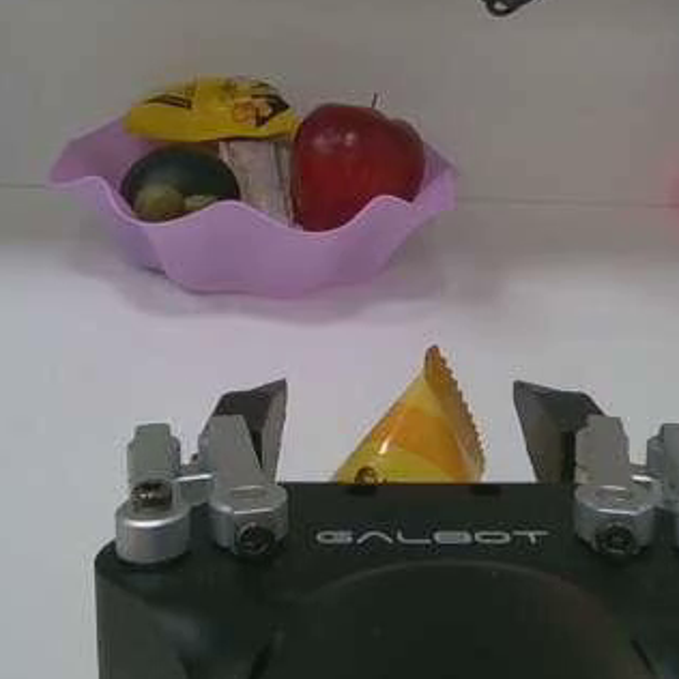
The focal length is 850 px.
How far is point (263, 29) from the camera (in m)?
0.549
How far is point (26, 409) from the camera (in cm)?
31.7
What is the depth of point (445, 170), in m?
0.480
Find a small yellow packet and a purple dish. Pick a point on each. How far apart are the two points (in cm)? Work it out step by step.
Small yellow packet: pixel (207, 108), depth ≈ 46.9 cm
Purple dish: pixel (226, 248), depth ≈ 39.4 cm
Difference across the image ≈ 7.8 cm
Depth difference = 46.9 - 39.4 = 7.5 cm
Total distance = √(difference across the image² + depth difference²) = √(7.8² + 7.5²) = 10.8 cm
